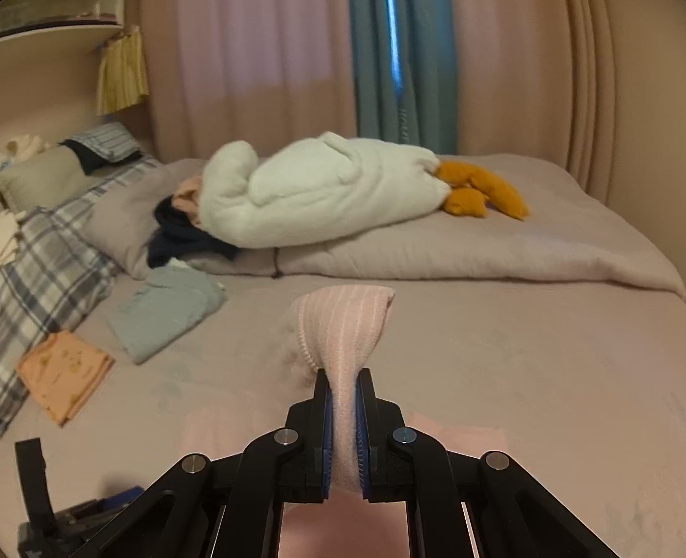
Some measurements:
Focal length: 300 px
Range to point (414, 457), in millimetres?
around 67 millimetres
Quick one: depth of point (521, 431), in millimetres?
around 264 millimetres
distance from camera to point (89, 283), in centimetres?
around 52.4 centimetres
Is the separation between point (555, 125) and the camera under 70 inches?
yes
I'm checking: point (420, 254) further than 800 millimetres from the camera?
no
